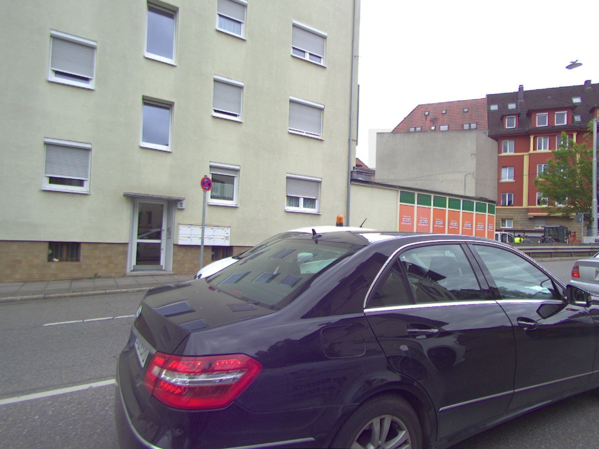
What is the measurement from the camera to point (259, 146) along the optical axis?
44.6 feet

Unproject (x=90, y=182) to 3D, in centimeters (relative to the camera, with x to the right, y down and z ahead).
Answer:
(-606, -116, 1098)

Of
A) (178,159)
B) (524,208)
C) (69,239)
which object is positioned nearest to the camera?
(69,239)

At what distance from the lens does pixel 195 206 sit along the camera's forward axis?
40.9 feet

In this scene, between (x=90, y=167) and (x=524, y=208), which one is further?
(x=524, y=208)

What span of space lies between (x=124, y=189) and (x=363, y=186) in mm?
9487

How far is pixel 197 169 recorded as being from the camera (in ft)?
40.9

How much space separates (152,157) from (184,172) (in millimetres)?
1017

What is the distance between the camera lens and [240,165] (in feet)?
43.4

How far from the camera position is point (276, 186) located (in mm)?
13986

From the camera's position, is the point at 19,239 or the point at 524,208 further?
the point at 524,208

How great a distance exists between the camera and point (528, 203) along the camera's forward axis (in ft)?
146

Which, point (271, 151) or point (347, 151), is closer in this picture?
point (271, 151)

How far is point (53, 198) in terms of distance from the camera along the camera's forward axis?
10494 mm

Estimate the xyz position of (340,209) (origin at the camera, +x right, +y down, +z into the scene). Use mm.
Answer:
(1756, -615, 15487)

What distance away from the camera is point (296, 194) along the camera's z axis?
1471cm

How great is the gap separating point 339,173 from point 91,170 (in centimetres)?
896

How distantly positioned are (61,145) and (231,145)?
195 inches

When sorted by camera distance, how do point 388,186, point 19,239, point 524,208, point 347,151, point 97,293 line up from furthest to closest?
1. point 524,208
2. point 388,186
3. point 347,151
4. point 19,239
5. point 97,293

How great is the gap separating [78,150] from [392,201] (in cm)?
1243

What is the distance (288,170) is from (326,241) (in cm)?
1195

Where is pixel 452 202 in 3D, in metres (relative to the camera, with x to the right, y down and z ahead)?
(8.10, -1.11, 19.17)

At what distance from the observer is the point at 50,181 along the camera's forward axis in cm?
1066
